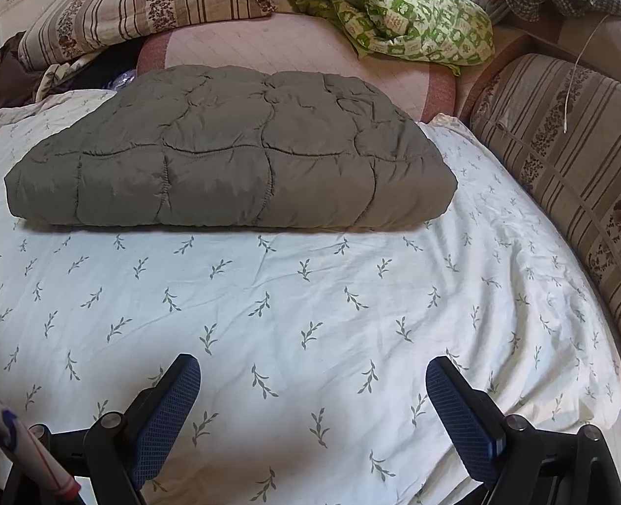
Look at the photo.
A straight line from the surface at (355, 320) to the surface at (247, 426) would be 0.12 meters long.
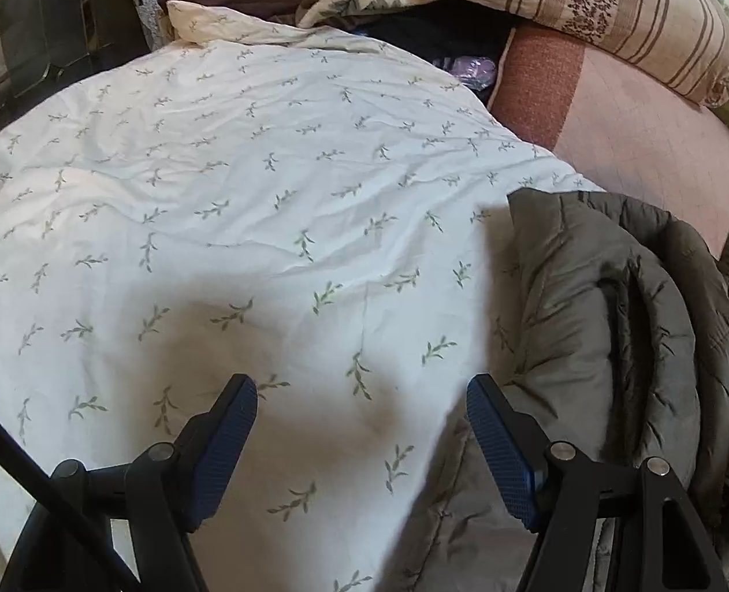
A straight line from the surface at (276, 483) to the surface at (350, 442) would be 0.04 meters long.
